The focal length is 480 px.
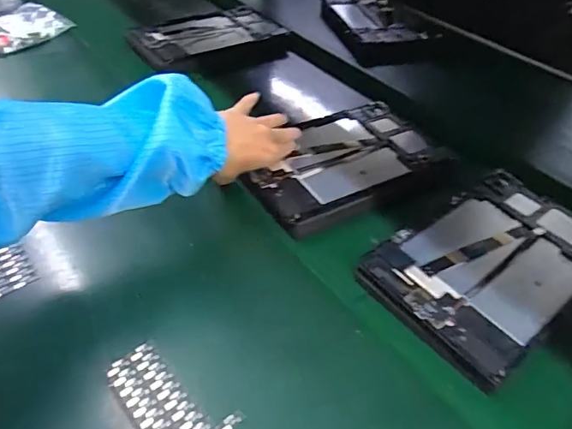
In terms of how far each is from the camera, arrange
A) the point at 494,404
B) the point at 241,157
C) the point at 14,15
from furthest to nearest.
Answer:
the point at 14,15 → the point at 241,157 → the point at 494,404

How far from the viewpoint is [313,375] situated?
0.39 m

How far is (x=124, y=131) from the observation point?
368mm

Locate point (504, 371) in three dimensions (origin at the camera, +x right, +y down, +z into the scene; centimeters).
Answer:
(16.6, 11.8, 37.3)

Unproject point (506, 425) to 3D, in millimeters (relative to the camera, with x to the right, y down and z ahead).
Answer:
(165, 157, 369)

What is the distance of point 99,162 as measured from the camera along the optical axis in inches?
14.01

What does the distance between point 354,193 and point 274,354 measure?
0.20 metres

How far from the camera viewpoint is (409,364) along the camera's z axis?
1.300 ft

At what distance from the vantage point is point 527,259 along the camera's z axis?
1.514 ft

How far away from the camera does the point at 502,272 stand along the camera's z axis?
447 mm

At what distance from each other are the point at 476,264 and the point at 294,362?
0.641 ft

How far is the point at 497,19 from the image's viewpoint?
3.469ft

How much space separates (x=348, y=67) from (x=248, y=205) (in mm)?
394

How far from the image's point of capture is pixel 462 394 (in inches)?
15.13

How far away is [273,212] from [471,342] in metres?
0.21

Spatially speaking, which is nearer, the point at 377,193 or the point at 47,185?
the point at 47,185

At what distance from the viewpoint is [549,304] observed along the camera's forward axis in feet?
1.39

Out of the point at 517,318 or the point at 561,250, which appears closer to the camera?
the point at 517,318

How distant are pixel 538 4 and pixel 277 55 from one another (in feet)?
2.01

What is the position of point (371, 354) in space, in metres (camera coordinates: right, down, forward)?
(0.070, 0.114, 0.401)

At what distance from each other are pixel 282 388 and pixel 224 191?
0.699 feet

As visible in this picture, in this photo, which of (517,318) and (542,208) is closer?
(517,318)

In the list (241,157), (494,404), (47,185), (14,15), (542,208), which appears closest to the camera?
(47,185)
